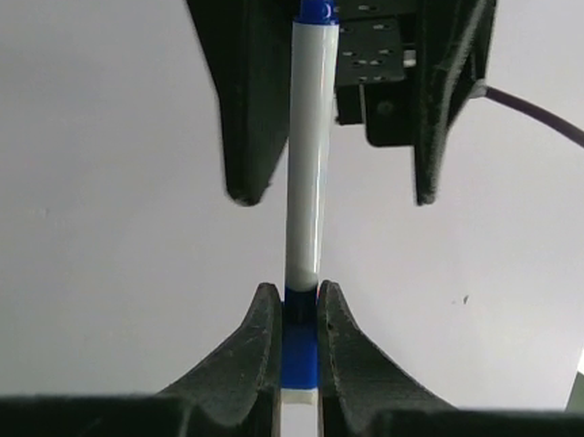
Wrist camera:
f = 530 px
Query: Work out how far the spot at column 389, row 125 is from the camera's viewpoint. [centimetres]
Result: 27.2 centimetres
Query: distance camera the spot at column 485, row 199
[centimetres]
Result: 69.2 centimetres
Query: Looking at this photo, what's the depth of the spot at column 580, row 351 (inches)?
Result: 30.9 inches
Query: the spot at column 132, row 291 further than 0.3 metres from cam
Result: Yes
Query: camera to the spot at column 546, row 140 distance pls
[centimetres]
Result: 69.7 centimetres
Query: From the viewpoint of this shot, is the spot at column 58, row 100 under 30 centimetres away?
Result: No
